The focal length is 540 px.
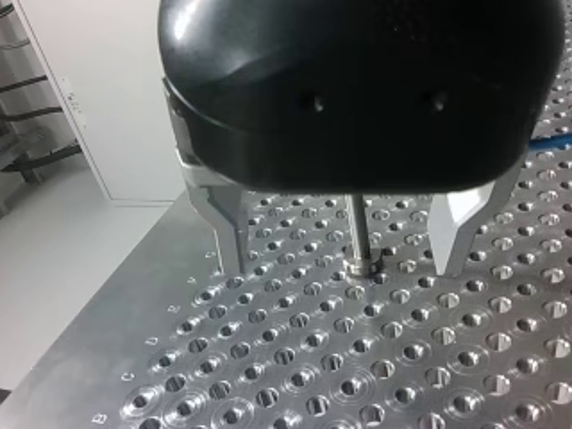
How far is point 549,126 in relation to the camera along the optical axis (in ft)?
1.077

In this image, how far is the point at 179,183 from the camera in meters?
1.688

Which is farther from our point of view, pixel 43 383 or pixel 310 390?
pixel 43 383

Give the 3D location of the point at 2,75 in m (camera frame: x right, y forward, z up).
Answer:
(-0.975, 1.915, 0.477)

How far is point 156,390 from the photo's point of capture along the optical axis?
218mm

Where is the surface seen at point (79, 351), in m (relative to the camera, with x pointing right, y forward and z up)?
(-0.093, 0.247, -0.062)

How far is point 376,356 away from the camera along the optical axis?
0.210 m

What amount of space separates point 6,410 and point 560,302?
0.752 ft

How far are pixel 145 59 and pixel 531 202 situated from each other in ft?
4.349

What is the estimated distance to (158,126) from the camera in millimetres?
1570

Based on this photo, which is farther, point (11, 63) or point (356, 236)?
point (11, 63)

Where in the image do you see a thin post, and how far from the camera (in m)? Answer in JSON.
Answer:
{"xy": [358, 235], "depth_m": 0.244}

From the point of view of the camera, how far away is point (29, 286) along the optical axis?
1.551m

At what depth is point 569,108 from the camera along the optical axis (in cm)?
34.2

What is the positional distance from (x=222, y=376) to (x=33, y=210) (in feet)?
6.254

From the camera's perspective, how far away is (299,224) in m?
0.295

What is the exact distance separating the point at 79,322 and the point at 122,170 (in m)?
1.517

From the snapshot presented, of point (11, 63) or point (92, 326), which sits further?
point (11, 63)
